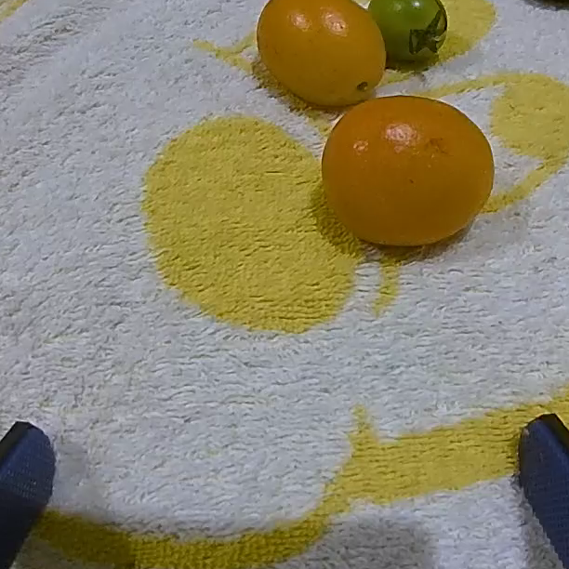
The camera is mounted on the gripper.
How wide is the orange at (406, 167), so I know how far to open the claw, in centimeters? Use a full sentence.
To fit around the orange at (406, 167), the fingers should spread 4.1 centimeters.
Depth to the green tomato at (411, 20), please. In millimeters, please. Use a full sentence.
The range from the camera to the green tomato at (411, 20) is 172 millimeters.
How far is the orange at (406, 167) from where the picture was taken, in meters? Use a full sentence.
The range from the camera to the orange at (406, 167) is 0.122 meters.
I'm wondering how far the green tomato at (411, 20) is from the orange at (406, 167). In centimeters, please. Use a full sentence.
The estimated distance from the green tomato at (411, 20) to the orange at (406, 167) is 7.8 centimeters.
